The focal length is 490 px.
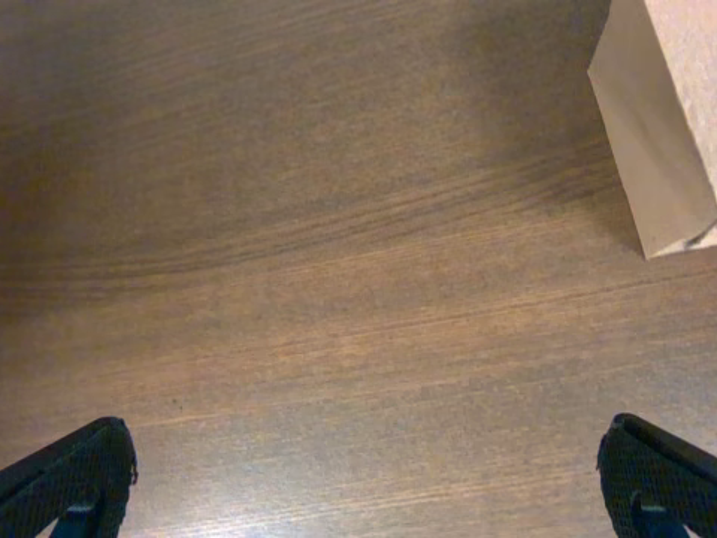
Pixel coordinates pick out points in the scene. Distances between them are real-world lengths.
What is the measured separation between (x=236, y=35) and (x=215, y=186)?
13.0cm

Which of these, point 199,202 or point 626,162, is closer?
point 626,162

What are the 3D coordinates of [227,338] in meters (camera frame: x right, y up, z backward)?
(-0.094, -0.050, -0.353)

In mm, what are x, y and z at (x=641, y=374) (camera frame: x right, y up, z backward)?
(169, -63, -282)

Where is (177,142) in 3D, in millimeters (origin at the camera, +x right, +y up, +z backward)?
(-146, 102, -395)

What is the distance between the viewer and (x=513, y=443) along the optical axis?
0.293m

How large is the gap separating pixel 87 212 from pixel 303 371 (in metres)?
0.231

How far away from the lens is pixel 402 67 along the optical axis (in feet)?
1.171

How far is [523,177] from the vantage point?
32.0 cm

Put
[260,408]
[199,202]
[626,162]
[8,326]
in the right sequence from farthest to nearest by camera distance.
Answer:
[8,326] > [199,202] > [260,408] > [626,162]

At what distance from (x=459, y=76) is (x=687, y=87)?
0.165 meters

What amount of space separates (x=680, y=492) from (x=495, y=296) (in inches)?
9.64

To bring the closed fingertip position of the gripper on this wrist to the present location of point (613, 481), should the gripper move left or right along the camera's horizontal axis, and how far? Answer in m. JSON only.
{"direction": "right", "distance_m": 0.046}

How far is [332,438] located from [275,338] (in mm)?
79

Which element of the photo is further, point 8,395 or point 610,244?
point 8,395

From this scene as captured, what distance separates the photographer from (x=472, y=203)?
32.5 cm

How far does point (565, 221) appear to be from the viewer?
0.308 m

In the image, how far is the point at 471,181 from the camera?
328 mm

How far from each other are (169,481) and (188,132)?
0.871ft

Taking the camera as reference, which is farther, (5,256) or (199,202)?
(5,256)

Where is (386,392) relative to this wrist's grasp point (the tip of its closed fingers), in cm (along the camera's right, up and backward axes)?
(1.6, -4.7, -22.3)

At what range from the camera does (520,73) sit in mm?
333

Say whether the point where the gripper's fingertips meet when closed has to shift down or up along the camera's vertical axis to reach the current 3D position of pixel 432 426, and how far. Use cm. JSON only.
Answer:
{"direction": "down", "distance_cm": 6.6}

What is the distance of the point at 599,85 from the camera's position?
1.003ft

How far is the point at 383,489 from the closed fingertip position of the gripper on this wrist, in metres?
0.238

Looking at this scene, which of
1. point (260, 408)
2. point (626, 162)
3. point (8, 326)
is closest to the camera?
point (626, 162)

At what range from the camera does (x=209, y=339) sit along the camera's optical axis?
0.356m
